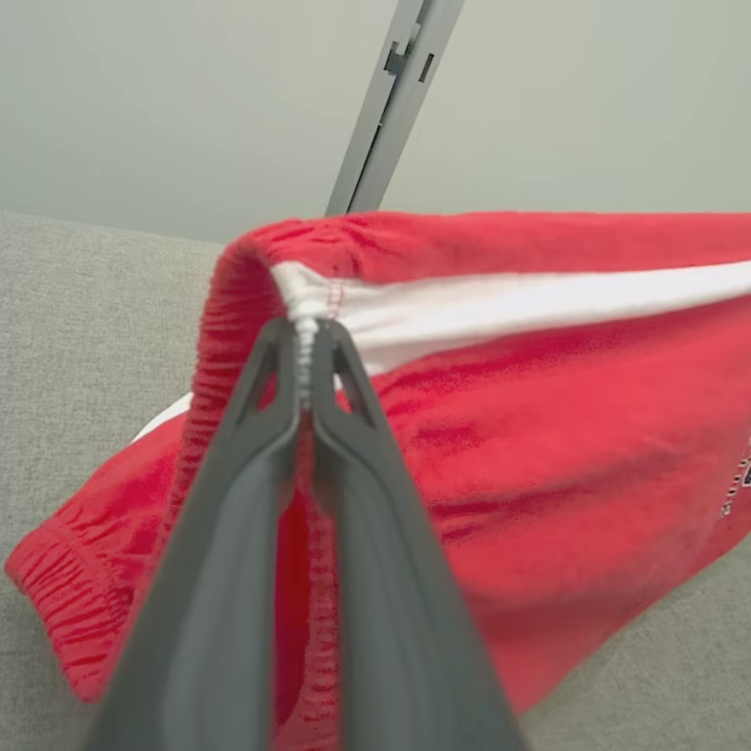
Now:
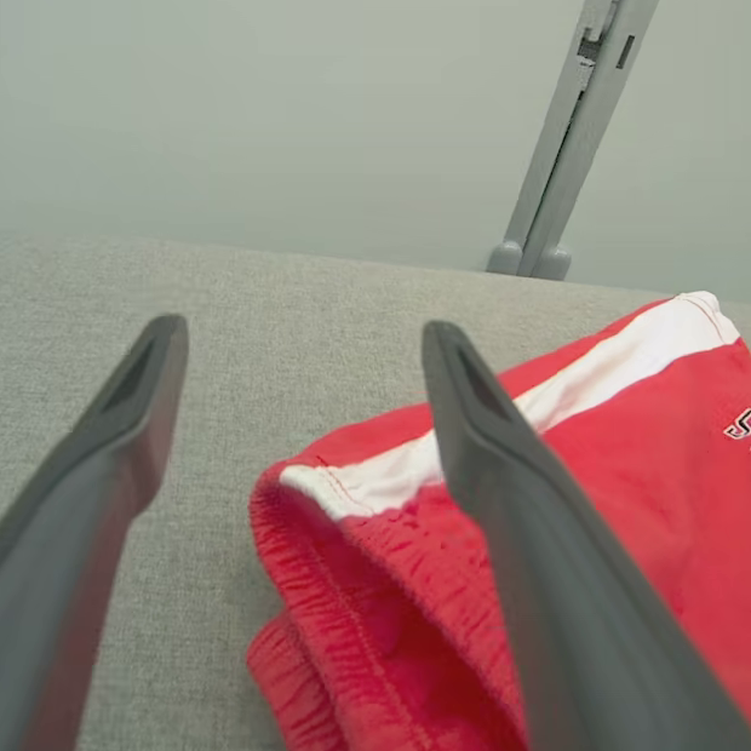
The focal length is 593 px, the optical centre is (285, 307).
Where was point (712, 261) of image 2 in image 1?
hidden
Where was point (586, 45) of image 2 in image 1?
[393, 59]
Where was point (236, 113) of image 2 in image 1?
[57, 83]
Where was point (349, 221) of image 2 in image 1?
[173, 203]
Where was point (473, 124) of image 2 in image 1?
[291, 120]
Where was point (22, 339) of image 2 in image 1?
out of view
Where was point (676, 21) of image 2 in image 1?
[466, 46]
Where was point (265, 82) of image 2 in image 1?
[89, 56]
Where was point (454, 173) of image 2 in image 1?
[274, 165]
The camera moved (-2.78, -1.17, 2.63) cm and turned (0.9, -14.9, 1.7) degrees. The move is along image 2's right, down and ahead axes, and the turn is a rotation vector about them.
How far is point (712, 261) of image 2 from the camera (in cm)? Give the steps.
Match in image 1: hidden, so can't triangulate
Depth ≈ 79.3 cm
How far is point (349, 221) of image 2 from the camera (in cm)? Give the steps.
Match in image 1: (173, 203)
Lens distortion: small
With the camera's turn undone = (173, 203) rotated by (-0.9, 14.9, -1.7) degrees = (326, 215)
Parallax in x = 326 − 349 = -23 px
Pixels from centre = 326 − 285 = 41 px
Depth = (focal length × move right − pixels from centre × move ahead) ÷ parallax = (593 × (-2.78) − 41 × 2.63) ÷ (-23) = (-1648.54 − 107.83) ÷ (-23) = -1756.37 ÷ (-23) = 76.4 cm
